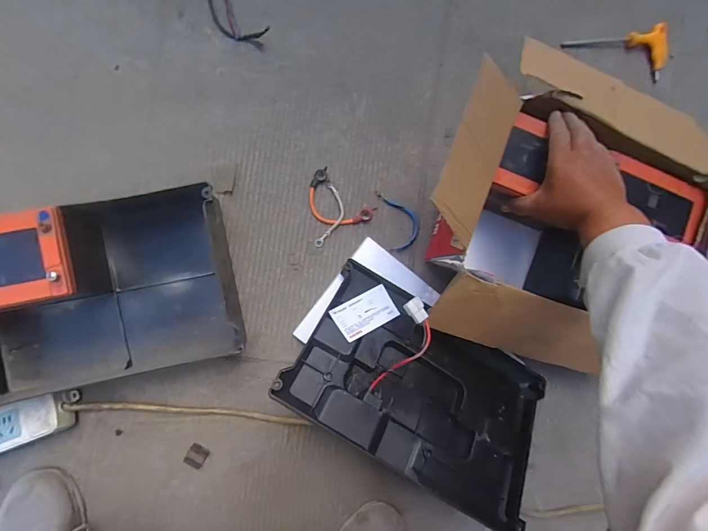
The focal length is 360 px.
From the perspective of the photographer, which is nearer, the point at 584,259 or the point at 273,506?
the point at 584,259

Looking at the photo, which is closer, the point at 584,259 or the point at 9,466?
the point at 584,259

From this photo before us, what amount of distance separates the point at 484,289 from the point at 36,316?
0.568 meters

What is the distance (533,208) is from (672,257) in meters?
0.164

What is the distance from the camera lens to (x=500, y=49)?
568 mm

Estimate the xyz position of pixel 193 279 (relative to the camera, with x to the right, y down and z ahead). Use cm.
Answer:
(-21.5, 1.9, 48.9)

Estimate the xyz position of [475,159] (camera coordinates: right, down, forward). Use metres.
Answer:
(0.127, -0.110, 0.378)

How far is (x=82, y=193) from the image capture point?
0.487m

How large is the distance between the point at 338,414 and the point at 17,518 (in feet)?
1.355

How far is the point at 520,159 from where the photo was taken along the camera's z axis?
1.481 feet

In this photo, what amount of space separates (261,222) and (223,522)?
429 millimetres

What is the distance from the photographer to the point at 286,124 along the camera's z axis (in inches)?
20.74

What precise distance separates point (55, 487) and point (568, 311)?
0.665 metres

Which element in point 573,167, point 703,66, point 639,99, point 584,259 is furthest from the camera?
point 703,66

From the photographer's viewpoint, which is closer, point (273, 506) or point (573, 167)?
point (573, 167)

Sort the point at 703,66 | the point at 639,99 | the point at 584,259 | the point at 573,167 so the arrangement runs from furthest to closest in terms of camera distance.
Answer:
the point at 703,66
the point at 639,99
the point at 573,167
the point at 584,259

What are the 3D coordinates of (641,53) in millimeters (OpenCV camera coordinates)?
(465, -343, 588)

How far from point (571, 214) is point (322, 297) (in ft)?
1.057

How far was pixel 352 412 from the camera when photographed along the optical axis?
42.6 centimetres

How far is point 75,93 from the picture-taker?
1.610 feet

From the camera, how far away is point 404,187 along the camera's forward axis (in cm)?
54.2

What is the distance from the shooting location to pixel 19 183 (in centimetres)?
47.9

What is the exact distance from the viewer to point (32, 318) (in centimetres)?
47.6
